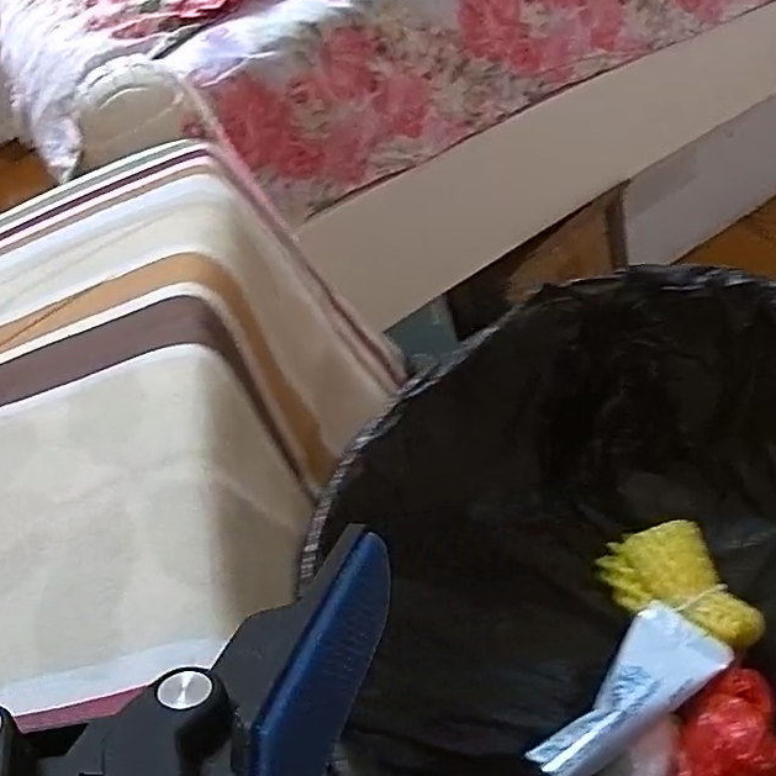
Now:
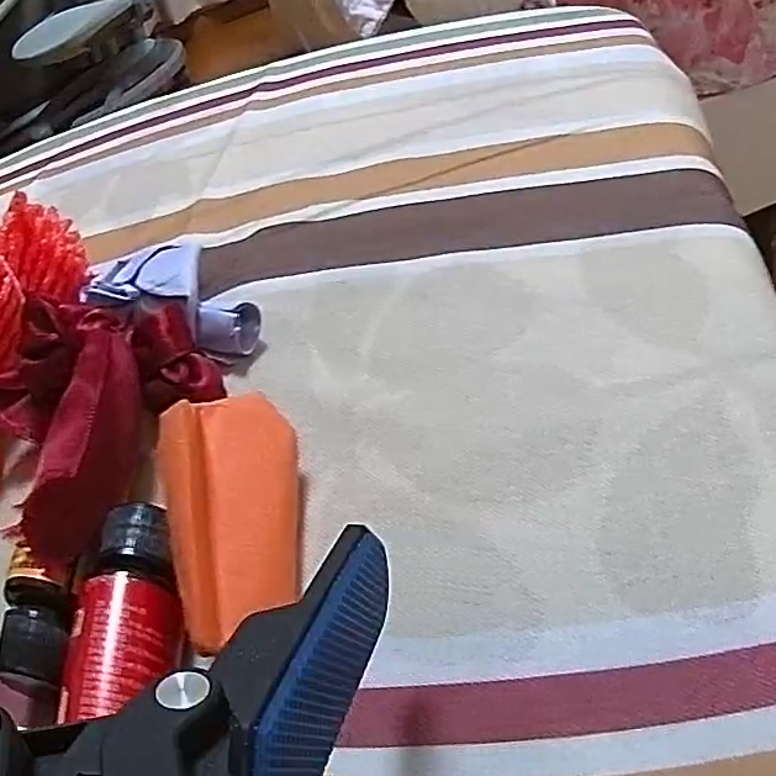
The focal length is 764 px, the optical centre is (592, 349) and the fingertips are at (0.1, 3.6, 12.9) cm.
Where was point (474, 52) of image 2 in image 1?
[69, 213]
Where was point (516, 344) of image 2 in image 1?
[19, 476]
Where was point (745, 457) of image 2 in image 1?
[130, 545]
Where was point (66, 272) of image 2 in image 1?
out of view
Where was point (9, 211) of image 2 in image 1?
out of view
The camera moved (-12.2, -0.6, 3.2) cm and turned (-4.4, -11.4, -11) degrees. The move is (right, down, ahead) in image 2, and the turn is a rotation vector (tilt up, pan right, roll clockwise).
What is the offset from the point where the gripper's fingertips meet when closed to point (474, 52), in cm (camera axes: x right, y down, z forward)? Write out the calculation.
Same point in image 1: (69, 213)
Lens distortion: too large to triangulate
Depth ≈ 32.1 cm
Right of the camera ≈ -5.3 cm
Down from the camera ≈ -13.3 cm
Offset = (right, down, depth) - fingertips = (-5.3, -13.3, 32.1) - (0.1, 3.6, 12.9) = (-5.4, -16.9, 19.2) cm
Between the fingers? no
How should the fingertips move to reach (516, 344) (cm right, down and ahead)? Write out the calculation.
Same point in image 1: (19, 476)
Lens distortion: too large to triangulate
Depth ≈ 18.7 cm
Right of the camera = (x - centre x) * depth / focal length = (516 - 592) * 18.7 / 764 = -1.9 cm
Down from the camera = (y - centre y) * depth / focal length = (344 - 349) * 18.7 / 764 = -0.1 cm
Offset = (right, down, depth) - fingertips = (-1.9, -0.1, 18.7) - (0.1, 3.6, 12.9) = (-2.0, -3.7, 5.8) cm
Between the fingers? no
